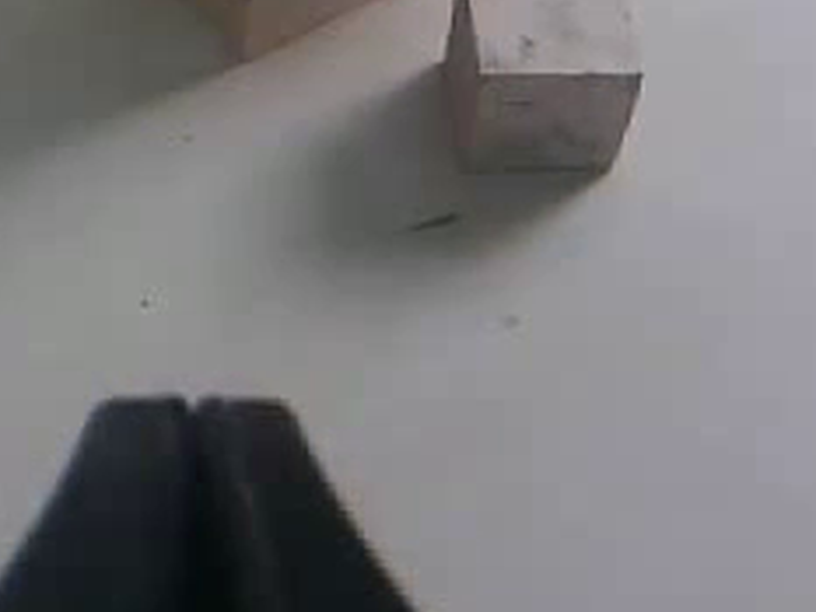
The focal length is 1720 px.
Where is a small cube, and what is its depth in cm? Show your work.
Position in the image: (541, 57)
Opposite edges: (446, 63), (638, 69)
Apparent size = sqrt((638 - 446)**2 + (69 - 63)**2) = 192 px
Actual size ~ 4.9 cm
Distance = focal length * actual size / apparent size = 1720 * 4.9 / 192 = 43.9 cm
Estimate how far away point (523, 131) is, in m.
0.435
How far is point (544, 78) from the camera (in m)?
0.420
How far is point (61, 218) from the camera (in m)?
0.436
